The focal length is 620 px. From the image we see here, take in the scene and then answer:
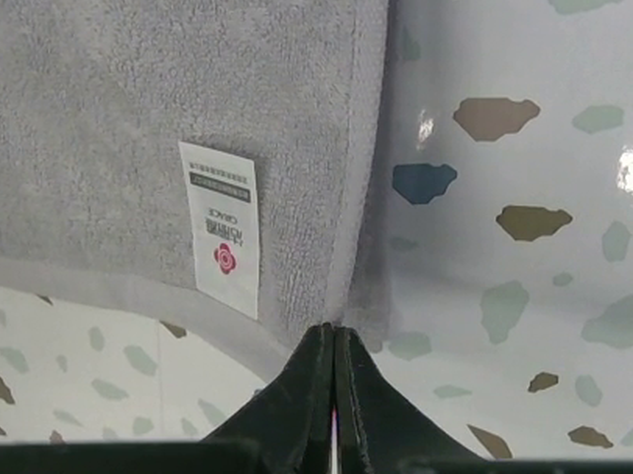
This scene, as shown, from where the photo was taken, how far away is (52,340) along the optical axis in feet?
0.829

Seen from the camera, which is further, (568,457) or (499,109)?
(499,109)

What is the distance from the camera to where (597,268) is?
0.542 ft

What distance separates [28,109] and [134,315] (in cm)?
8.0

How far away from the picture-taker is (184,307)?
0.221m

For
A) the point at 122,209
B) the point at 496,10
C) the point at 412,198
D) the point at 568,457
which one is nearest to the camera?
the point at 568,457

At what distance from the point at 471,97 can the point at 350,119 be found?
0.032 m

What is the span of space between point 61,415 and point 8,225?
9.5cm

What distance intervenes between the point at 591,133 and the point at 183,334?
153 mm

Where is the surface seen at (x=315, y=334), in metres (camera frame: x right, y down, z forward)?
(0.000, 0.022, 0.136)

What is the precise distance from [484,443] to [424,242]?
0.249 ft

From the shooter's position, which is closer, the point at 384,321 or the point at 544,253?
the point at 544,253

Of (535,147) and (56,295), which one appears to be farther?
(56,295)

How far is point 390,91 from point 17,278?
166 mm

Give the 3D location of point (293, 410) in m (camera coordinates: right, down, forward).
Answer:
(-0.003, 0.026, 0.091)

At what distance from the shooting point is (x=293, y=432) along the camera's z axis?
0.082m

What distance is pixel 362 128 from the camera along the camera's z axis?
166 millimetres

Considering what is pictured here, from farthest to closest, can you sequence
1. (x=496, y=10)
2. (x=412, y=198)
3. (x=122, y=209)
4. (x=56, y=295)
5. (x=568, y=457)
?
1. (x=56, y=295)
2. (x=122, y=209)
3. (x=412, y=198)
4. (x=496, y=10)
5. (x=568, y=457)

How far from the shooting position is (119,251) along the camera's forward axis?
0.218m

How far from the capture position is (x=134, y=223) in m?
0.210

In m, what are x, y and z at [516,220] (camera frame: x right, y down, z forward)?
(0.055, -0.004, 0.168)

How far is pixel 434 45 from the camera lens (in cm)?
15.7

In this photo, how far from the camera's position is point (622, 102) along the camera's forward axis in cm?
14.7
